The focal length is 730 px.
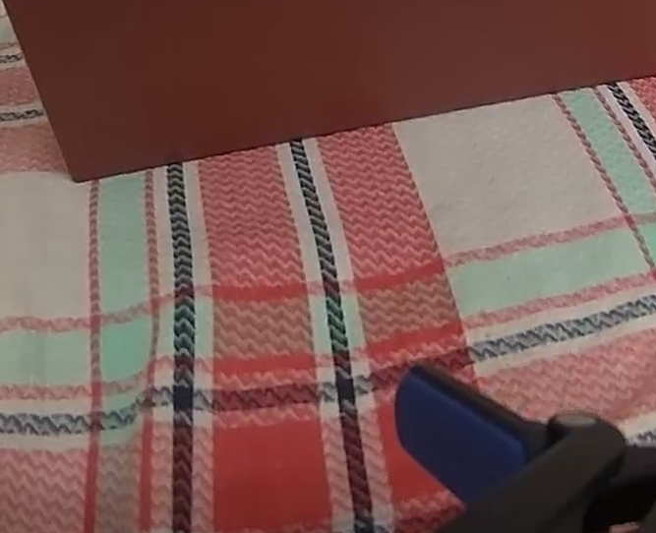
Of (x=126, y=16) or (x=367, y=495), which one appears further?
(x=126, y=16)

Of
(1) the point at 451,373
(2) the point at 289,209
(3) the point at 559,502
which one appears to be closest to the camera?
(3) the point at 559,502

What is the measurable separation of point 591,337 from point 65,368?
17.0 cm

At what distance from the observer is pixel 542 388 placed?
21.7 cm

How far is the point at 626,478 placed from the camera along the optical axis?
8.6 cm

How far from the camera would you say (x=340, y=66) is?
0.269m

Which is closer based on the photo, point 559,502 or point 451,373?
point 559,502

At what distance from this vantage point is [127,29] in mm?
230

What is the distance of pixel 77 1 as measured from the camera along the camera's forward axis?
21.6 cm

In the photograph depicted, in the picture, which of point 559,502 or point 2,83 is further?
point 2,83

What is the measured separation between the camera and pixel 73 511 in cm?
19.1

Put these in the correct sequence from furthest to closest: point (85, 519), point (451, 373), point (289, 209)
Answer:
point (289, 209) → point (451, 373) → point (85, 519)

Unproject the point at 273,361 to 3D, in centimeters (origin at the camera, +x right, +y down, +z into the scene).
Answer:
(-1.6, 2.9, 22.6)

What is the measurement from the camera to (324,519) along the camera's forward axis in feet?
0.634

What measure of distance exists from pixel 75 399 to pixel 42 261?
6.2 cm

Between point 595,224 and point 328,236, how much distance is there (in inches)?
3.97

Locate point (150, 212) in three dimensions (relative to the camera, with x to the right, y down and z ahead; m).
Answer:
(-0.066, -0.020, 0.269)

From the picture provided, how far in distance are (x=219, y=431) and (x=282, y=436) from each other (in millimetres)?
18

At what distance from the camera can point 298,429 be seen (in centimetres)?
21.2

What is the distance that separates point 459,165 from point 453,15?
0.191ft

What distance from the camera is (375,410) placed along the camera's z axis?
0.217 metres

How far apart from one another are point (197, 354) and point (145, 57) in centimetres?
10.4

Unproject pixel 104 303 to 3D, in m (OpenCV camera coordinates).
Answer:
(-0.075, 0.013, 0.241)
